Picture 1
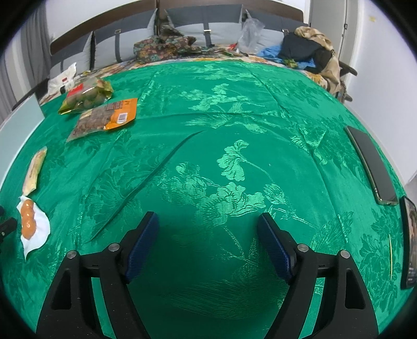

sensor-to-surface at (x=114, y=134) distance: 0.18 m.
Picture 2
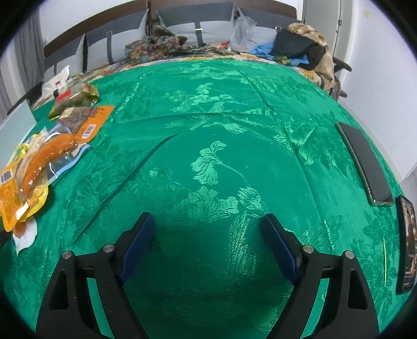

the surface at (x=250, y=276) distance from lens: 0.09 m.
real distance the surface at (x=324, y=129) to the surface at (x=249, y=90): 0.14 m.
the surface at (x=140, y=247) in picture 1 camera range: 0.08 m.
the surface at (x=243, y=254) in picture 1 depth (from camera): 0.10 m.
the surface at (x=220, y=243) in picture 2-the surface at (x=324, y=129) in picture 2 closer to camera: The surface at (x=220, y=243) in picture 2.
